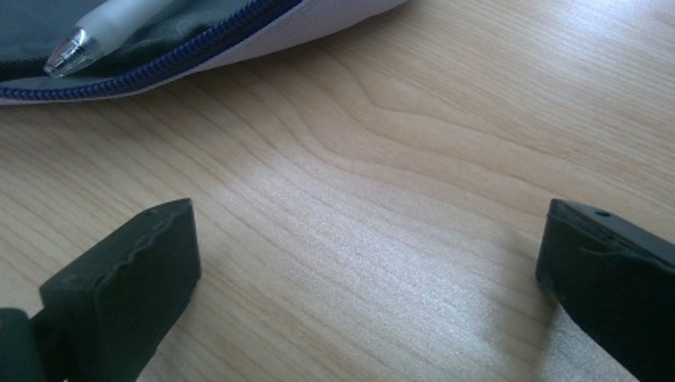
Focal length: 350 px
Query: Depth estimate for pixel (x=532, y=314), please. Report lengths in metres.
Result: I'd estimate 0.091 metres.
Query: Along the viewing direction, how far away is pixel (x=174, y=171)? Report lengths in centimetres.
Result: Looks like 11.1 centimetres.
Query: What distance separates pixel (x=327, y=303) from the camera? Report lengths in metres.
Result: Looks like 0.093 metres.
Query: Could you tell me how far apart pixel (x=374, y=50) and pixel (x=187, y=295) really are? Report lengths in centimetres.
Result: My estimate is 10.8 centimetres.
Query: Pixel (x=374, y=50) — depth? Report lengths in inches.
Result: It's roughly 5.3 inches from the lens.
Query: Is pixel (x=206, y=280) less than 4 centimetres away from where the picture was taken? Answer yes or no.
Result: No.
